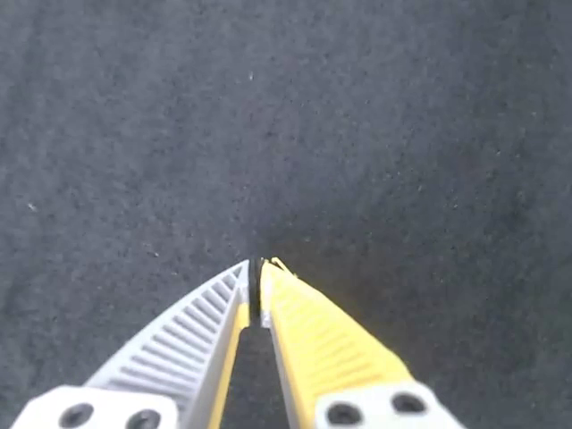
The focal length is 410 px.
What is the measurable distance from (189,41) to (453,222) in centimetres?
10.3

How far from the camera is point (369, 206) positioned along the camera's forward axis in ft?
0.445

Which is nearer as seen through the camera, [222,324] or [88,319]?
[222,324]

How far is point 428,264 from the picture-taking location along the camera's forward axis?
14.0 centimetres

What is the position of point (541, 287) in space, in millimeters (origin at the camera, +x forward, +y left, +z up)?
(143, -93, -27)

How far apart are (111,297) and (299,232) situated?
0.065 metres

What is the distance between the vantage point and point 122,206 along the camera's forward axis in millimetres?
128

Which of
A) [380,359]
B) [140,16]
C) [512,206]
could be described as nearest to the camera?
[380,359]

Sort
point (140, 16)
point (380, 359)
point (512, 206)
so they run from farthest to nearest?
point (512, 206), point (140, 16), point (380, 359)

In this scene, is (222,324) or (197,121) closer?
(222,324)

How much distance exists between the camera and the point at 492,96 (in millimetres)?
131

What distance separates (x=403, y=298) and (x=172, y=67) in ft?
0.351

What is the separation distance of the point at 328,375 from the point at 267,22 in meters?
0.098

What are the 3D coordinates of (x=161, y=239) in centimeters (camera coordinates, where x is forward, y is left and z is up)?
(13.1, 3.7, -1.0)

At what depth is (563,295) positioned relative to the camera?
144 mm

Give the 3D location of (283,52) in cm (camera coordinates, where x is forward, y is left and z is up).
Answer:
(12.3, -0.2, 4.8)

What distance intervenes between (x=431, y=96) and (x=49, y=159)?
0.394ft

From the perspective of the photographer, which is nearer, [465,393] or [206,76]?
[206,76]

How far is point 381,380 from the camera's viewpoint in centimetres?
8.1

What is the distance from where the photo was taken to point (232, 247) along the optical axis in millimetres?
134

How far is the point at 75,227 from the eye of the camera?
0.128 m

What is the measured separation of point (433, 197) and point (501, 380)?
74mm

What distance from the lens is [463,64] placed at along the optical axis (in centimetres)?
12.9
